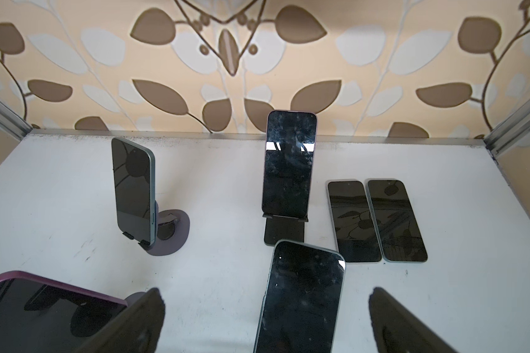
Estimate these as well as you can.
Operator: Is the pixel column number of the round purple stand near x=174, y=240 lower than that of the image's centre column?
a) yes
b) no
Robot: a
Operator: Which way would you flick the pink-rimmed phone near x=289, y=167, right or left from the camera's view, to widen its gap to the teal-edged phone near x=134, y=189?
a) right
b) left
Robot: a
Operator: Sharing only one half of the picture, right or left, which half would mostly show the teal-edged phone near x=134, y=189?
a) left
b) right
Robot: a
